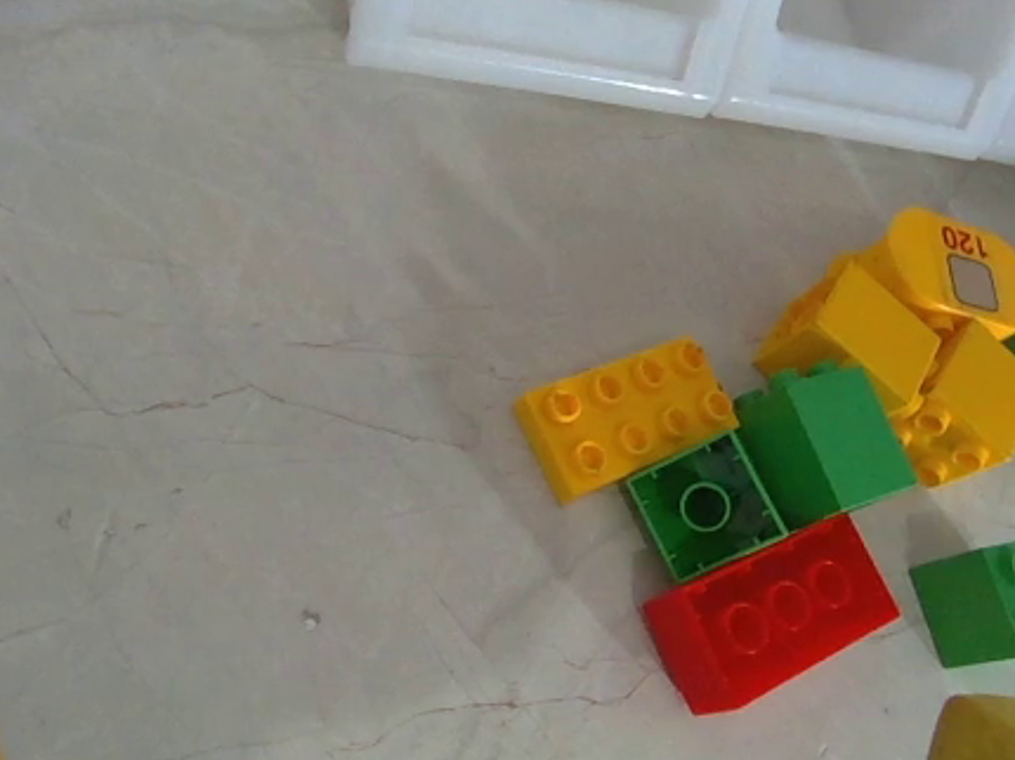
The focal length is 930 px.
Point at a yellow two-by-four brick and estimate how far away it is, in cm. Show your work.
Location: (596, 426)
Edges: (604, 365), (649, 464)
Apparent span = sqrt((649 - 604)^2 + (464 - 365)^2) = 109 px
True span: about 3.0 cm
Depth = focal length * true span / apparent span = 930 * 3.0 / 109 = 25.6 cm
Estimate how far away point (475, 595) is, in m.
0.236
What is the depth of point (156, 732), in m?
0.199
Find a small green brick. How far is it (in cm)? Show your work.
Location: (983, 607)
Edges: (972, 553), (1001, 660)
Apparent span = sqrt((1001 - 972)^2 + (660 - 553)^2) = 111 px
True span: about 3.1 cm
Depth = focal length * true span / apparent span = 930 * 3.1 / 111 = 26.0 cm
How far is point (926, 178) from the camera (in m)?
0.369
